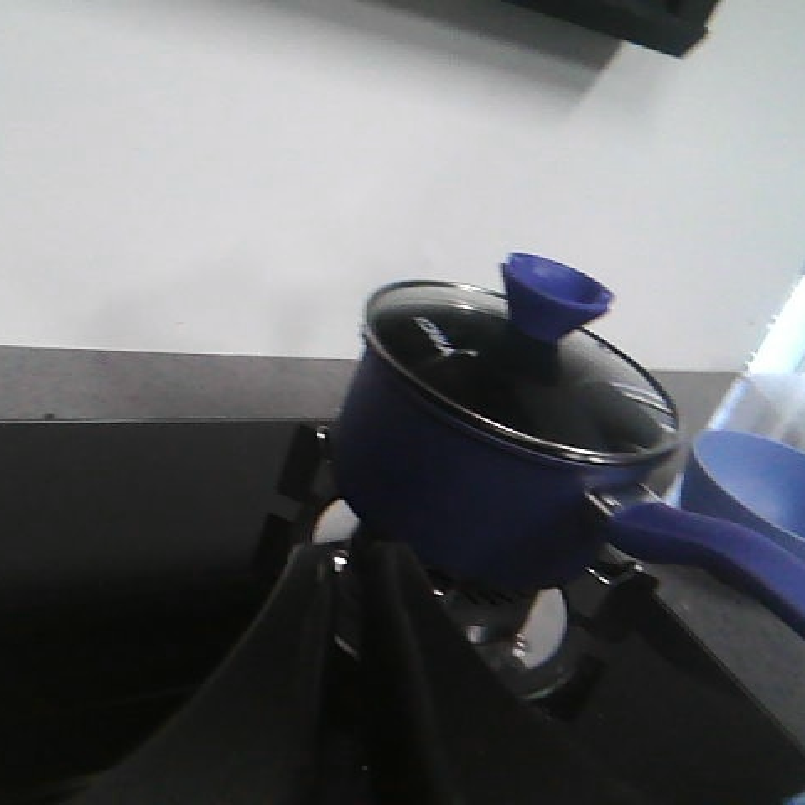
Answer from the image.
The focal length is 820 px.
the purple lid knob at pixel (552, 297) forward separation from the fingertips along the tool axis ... 26 cm
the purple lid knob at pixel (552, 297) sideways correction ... right by 9 cm
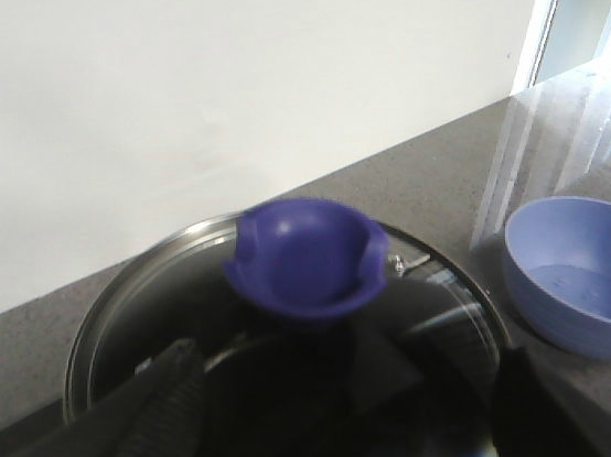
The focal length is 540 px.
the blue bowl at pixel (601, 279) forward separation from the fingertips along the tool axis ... 32 cm
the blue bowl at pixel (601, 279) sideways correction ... right by 22 cm
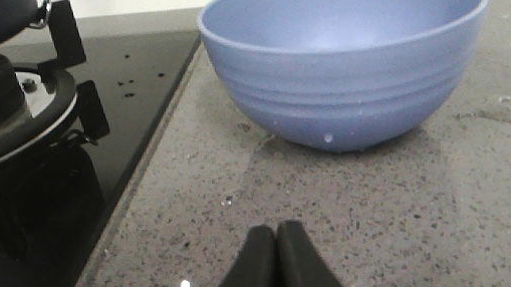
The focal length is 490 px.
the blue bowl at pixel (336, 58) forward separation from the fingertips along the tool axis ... 10 cm
